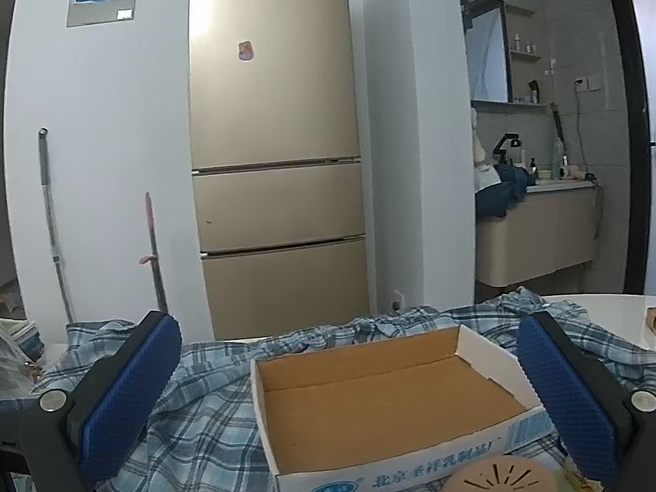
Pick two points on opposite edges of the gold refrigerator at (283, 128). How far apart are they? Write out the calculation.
True span ≈ 51.3 cm
Edges: (191, 134), (356, 124)
Span in the image = √((356 − 191)² + (134 − 124)²) = 165 px
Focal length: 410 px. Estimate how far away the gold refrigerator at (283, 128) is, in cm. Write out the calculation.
Distance from the camera = focal length × true span ÷ span in the image = 410 × 51.3 ÷ 165 = 127.5 cm
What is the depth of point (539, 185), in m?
1.608
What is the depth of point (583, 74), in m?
1.967
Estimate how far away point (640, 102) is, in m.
1.645
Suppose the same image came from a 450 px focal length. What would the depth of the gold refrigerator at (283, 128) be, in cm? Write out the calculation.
Distance from the camera = focal length × true span ÷ span in the image = 450 × 51.3 ÷ 165 = 139.9 cm
